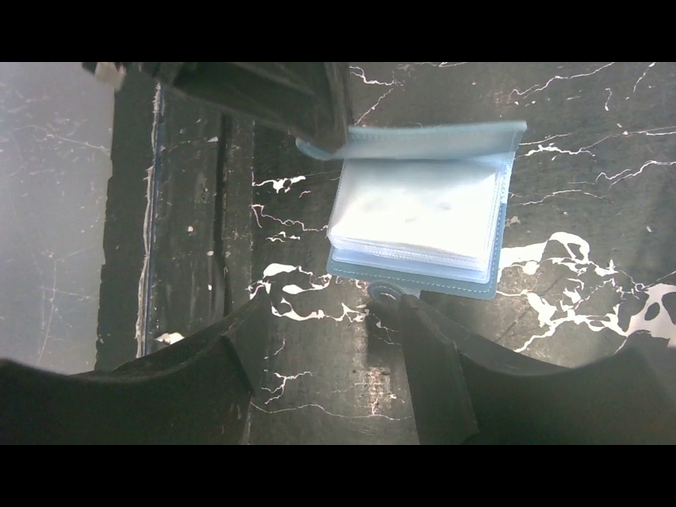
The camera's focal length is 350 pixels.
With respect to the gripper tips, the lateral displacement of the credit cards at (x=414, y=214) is 2 inches to the right.
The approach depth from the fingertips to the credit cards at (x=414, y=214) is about 2 inches.
